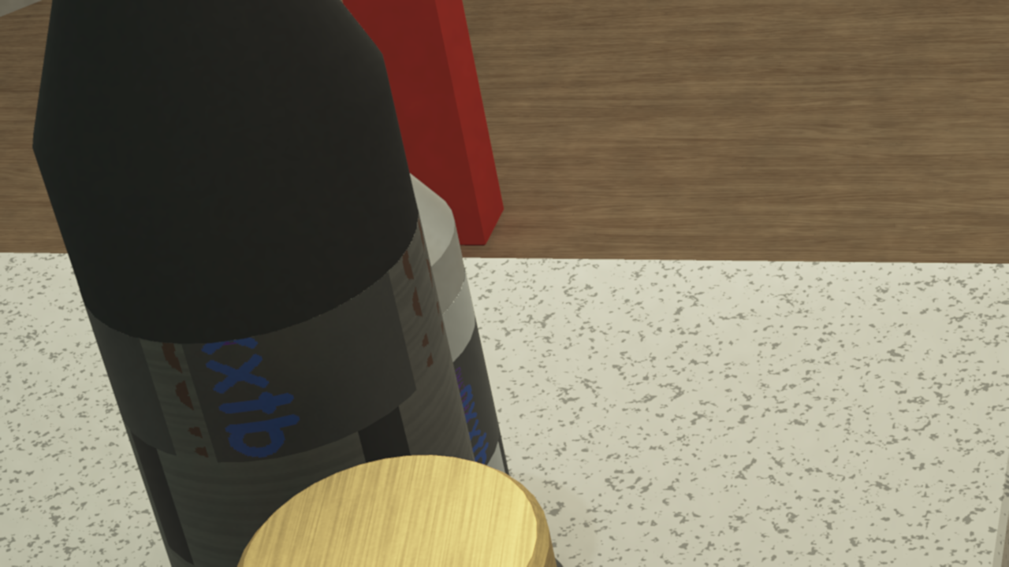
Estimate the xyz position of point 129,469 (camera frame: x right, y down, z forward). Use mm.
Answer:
(-117, 58, 668)

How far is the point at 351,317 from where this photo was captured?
0.45m

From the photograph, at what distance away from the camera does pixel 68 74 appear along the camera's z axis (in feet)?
1.40

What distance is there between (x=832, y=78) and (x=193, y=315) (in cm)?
220.4

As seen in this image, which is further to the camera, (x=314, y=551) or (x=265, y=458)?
(x=265, y=458)

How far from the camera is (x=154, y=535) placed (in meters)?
0.64

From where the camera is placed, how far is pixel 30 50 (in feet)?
9.99

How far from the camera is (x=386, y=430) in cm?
46.4

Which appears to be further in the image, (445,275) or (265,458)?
(445,275)

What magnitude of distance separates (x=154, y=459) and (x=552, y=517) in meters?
0.17

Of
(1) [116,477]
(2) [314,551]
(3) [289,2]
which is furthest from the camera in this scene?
(1) [116,477]

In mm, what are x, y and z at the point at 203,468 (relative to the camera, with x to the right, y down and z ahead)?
(-65, 40, 462)

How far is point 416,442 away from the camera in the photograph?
47.3 centimetres

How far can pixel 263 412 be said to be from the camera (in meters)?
0.45

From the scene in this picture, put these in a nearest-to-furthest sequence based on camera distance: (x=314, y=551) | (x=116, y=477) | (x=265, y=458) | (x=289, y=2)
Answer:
(x=314, y=551), (x=289, y=2), (x=265, y=458), (x=116, y=477)

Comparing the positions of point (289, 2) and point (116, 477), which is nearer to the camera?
point (289, 2)

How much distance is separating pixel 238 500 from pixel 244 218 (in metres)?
0.07

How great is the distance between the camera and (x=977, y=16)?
2649 mm

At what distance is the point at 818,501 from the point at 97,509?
219mm

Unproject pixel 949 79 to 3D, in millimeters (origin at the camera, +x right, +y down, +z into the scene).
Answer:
(524, -240, 2527)

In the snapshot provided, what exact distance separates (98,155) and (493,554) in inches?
4.55

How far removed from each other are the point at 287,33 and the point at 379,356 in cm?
7.4

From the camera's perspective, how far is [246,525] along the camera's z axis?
468mm
